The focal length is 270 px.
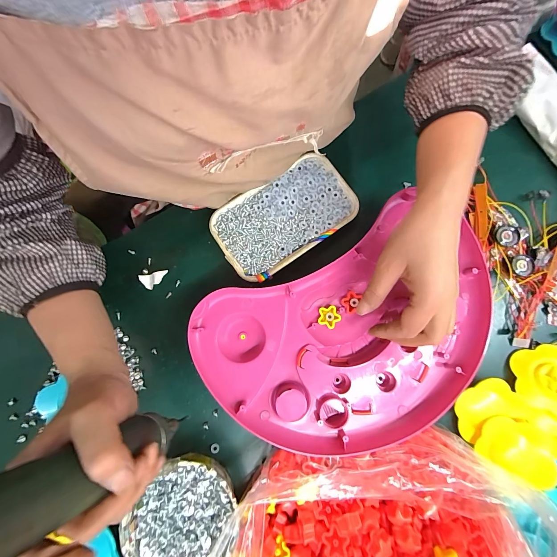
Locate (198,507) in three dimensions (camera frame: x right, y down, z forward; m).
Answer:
(-0.085, 0.243, 0.284)

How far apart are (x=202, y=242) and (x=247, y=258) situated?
7.0 centimetres

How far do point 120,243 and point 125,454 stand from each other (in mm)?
264

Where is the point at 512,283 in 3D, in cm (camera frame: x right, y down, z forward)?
(30.4, 0.6, 34.9)

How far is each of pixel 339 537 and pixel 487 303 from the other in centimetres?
28.9

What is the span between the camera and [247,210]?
341 millimetres

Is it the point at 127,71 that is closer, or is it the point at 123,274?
the point at 127,71

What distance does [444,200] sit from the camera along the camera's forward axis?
0.23 metres

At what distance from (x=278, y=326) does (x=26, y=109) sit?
26.1cm

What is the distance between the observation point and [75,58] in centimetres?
13.4

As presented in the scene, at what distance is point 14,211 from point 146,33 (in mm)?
217

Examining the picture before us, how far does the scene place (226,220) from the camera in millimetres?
335

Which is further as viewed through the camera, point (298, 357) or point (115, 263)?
point (115, 263)

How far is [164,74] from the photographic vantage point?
5.79 inches

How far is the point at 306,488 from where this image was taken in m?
0.27

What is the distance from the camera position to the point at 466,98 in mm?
235

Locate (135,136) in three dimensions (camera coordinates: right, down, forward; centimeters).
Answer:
(-9.3, -9.2, 17.3)

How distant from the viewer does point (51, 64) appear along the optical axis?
134 millimetres

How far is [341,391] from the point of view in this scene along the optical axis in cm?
29.9

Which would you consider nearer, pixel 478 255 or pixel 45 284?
pixel 45 284

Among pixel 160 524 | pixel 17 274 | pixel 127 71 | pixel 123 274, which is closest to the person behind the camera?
pixel 127 71

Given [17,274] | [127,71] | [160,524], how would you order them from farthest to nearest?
[160,524] > [17,274] > [127,71]

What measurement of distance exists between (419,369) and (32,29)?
1.281 feet
